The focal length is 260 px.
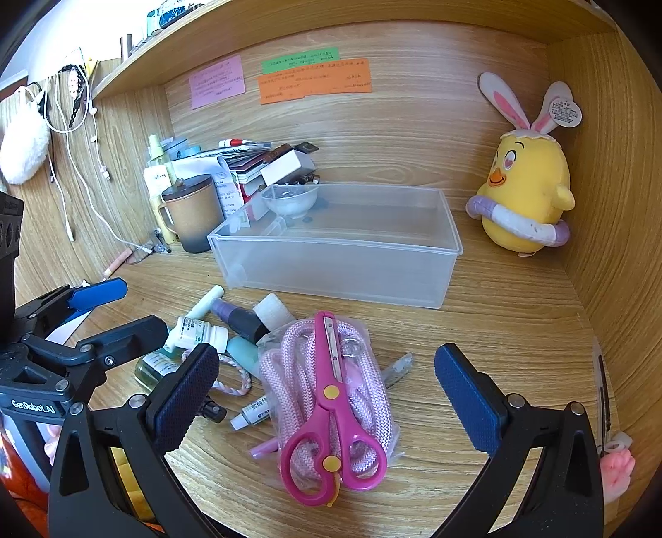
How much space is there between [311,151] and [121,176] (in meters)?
0.400

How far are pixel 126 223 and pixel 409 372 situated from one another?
1.866 ft

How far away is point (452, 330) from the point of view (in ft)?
0.719

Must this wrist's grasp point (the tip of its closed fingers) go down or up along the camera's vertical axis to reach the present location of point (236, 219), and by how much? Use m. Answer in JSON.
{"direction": "up", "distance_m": 0.106}

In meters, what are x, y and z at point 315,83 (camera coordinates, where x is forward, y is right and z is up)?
(0.350, -0.017, 0.329)

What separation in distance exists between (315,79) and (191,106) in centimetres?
29.4

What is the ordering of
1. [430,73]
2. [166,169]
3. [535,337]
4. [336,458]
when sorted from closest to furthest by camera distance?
[336,458], [535,337], [430,73], [166,169]

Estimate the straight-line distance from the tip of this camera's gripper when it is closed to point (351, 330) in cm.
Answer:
5.7

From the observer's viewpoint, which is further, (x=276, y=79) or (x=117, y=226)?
(x=117, y=226)

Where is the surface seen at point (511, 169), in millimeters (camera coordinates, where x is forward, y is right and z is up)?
(238, 233, 133)

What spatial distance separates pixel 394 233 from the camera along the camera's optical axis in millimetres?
363

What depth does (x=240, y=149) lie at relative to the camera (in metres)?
0.367

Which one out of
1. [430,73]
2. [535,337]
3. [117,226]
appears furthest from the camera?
[117,226]

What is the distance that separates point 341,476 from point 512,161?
1.194 feet

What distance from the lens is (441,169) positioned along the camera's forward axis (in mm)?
380

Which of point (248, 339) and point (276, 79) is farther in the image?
point (276, 79)

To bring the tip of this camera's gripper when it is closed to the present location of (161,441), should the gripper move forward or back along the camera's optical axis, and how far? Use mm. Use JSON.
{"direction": "back", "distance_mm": 76}

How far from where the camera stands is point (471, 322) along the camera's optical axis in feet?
0.730

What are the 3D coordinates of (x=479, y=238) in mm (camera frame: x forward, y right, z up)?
(339, 235, 57)

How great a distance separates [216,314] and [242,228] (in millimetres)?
119

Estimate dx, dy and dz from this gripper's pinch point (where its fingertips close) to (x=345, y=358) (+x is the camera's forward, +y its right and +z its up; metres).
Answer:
(0.036, 0.012, -0.019)

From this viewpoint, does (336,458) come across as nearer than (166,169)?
Yes

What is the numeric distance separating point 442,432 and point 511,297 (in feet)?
0.591

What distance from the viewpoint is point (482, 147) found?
330 millimetres

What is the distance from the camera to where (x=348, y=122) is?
38.3 cm

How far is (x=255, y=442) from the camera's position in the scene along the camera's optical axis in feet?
0.513

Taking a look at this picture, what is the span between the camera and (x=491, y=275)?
0.271 metres
